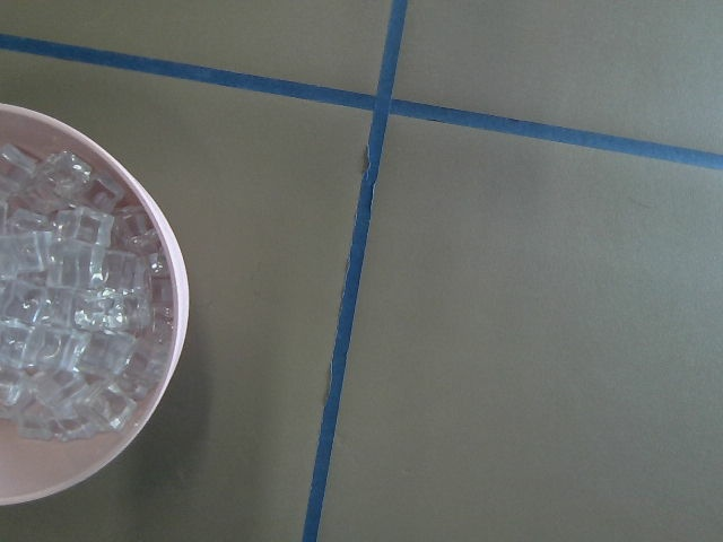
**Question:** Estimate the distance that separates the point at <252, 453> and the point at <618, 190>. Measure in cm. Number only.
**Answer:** 30.6

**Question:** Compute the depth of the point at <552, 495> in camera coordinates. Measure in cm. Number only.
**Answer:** 36.0

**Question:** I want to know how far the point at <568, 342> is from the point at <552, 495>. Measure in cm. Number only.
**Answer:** 10.6

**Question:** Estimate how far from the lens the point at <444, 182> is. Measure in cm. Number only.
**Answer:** 35.1

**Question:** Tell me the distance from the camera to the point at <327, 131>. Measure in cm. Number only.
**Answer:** 34.9

